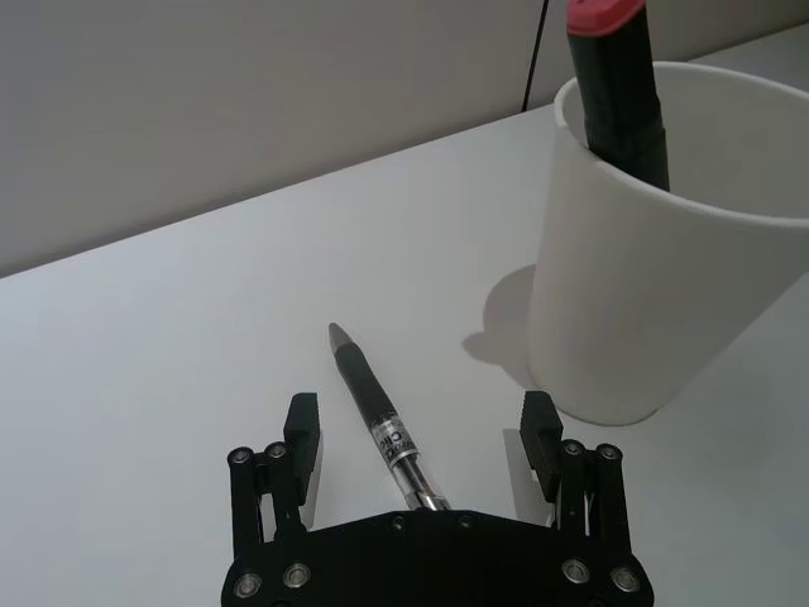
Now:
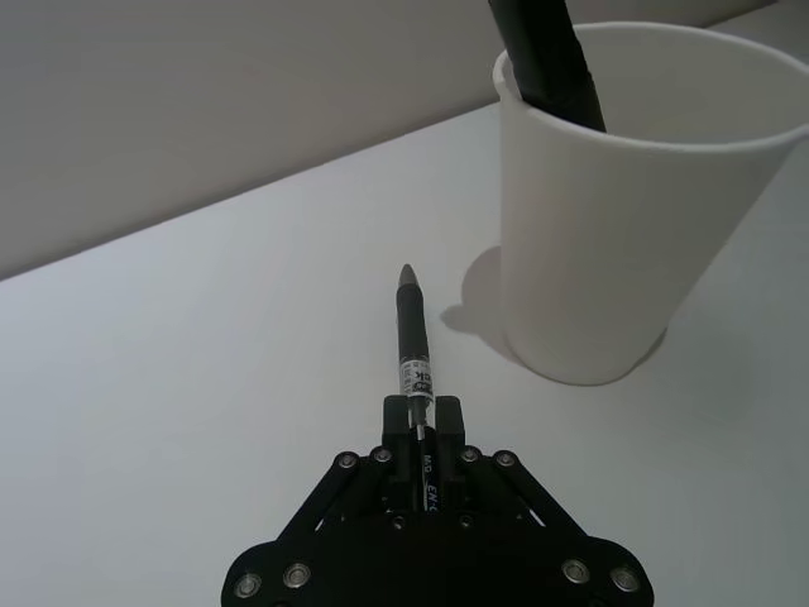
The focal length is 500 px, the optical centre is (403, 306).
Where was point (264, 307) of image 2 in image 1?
[281, 321]
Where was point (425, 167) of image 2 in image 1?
[446, 181]
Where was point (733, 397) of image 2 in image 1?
[755, 447]
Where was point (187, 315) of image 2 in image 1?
[201, 324]
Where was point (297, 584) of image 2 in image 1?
on the gripper
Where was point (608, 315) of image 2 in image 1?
[645, 365]
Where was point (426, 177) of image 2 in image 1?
[447, 191]
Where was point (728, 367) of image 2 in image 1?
[750, 415]
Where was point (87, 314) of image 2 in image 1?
[96, 316]
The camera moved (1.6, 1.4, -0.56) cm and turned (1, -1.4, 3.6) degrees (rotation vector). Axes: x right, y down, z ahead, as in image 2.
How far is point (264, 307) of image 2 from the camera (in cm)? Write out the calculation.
Match in image 1: (281, 321)
Lens distortion: small
Without the rotation = (281, 321) rotated by (-1, 1.4, -3.6) degrees = (295, 337)
Disparity in x = 295 − 264 = 31 px
Pixels from centre = 295 − 403 = -108 px
Depth = (focal length × move right − pixels from centre × move ahead) ÷ disparity = (500 × 1.6 − (-108) × (-0.56)) ÷ 31 = (800 − 60.48) ÷ 31 = 739.52 ÷ 31 = 23.9 cm
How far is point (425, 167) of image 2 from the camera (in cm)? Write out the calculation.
Match in image 1: (446, 181)
Lens distortion: small
Without the rotation = (446, 181) rotated by (-1, 1.4, -3.6) degrees = (450, 187)
Disparity in x = 450 − 425 = 25 px
Pixels from centre = 450 − 403 = 47 px
Depth = (focal length × move right − pixels from centre × move ahead) ÷ disparity = (500 × 1.6 − 47 × (-0.56)) ÷ 25 = (800 − (-26.32)) ÷ 25 = 826.32 ÷ 25 = 33.1 cm
